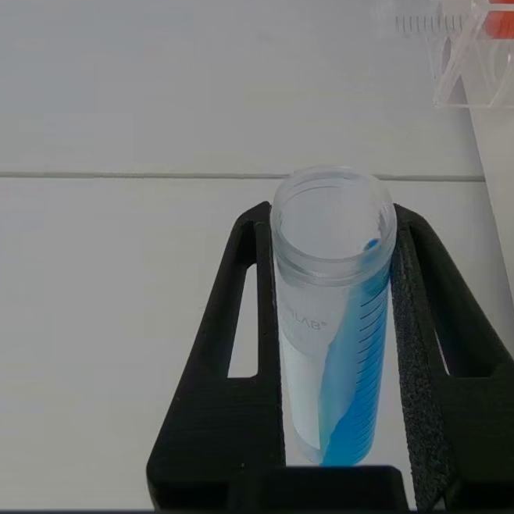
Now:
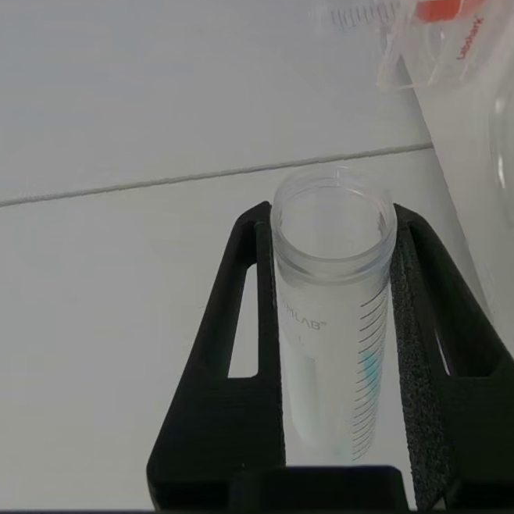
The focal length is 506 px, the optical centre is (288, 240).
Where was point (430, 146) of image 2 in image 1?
[481, 179]
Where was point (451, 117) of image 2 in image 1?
[508, 148]
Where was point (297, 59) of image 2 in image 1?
[354, 77]
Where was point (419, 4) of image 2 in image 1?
[489, 14]
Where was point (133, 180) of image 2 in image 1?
[173, 172]
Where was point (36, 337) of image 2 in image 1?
[50, 311]
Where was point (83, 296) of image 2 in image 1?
[104, 278]
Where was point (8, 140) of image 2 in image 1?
[59, 117]
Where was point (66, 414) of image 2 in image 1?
[65, 395]
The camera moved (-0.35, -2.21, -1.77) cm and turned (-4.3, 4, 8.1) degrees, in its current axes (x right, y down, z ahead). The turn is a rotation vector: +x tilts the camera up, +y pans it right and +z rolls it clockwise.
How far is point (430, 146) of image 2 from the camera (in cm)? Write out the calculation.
In image 1: (481, 179)
Lens distortion: small
Corrected for the turn = (481, 179) rotated by (4.3, -4, -8.1) degrees = (431, 118)
Disparity in y = 118 - 146 = -28 px
Pixels from centre = 118 - 240 = -122 px
Depth = (focal length * move down - pixels from centre * move ahead) / disparity = (506 * (-2.21) - (-122) * (-1.77)) / (-28) = (-1118.26 - 215.94) / (-28) = -1334.2 / (-28) = 47.6 cm
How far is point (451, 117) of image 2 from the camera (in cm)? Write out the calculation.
In image 1: (508, 148)
Lens distortion: small
Corrected for the turn = (508, 148) rotated by (4.3, -4, -8.1) degrees = (453, 84)
Disparity in y = 84 - 117 = -33 px
Pixels from centre = 84 - 240 = -156 px
Depth = (focal length * move down - pixels from centre * move ahead) / disparity = (506 * (-2.21) - (-156) * (-1.77)) / (-33) = (-1118.26 - 276.12) / (-33) = -1394.38 / (-33) = 42.3 cm
